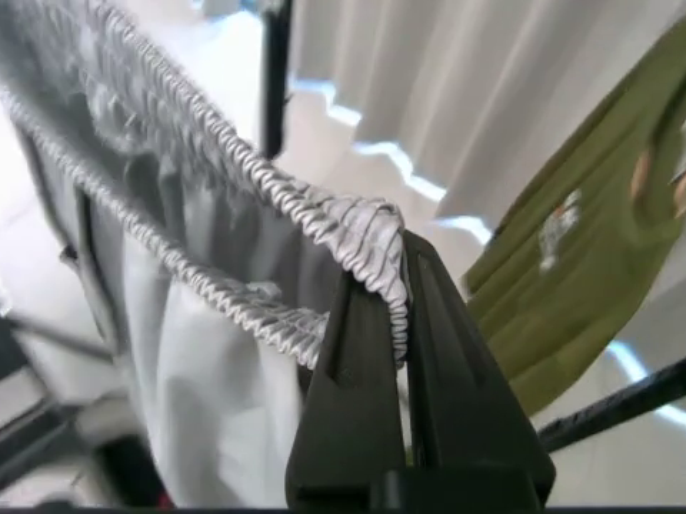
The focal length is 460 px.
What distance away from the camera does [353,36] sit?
5.003 feet

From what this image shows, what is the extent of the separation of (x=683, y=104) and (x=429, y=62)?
1.08 metres

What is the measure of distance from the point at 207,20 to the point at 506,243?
179.2 cm

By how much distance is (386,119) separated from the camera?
1.56m

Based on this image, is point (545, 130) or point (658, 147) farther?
point (545, 130)

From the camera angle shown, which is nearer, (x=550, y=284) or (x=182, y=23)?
(x=550, y=284)

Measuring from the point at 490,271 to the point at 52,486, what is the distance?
0.59 metres

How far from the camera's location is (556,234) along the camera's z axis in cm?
50.3

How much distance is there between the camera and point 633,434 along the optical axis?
1.20 m

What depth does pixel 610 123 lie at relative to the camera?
44.6cm

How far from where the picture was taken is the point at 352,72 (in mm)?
1617

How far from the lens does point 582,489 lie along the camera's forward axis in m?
1.11

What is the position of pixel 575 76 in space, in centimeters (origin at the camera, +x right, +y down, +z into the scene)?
(53.5, -41.6, 104.7)

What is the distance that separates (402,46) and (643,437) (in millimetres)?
1282

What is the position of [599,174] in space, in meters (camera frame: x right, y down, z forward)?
(0.252, -0.081, 0.447)

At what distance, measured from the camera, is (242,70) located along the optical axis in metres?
1.77

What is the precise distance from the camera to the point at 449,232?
4.911 ft

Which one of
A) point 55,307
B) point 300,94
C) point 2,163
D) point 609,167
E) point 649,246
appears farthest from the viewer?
point 300,94

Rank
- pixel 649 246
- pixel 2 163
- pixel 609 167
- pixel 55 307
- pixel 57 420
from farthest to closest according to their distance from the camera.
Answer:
pixel 2 163 → pixel 55 307 → pixel 57 420 → pixel 609 167 → pixel 649 246

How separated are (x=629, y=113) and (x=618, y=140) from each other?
0.085ft

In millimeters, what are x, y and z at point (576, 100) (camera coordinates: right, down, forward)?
(548, -367, 1068)

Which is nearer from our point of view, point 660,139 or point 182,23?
point 660,139

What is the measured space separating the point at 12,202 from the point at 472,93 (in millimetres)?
1315
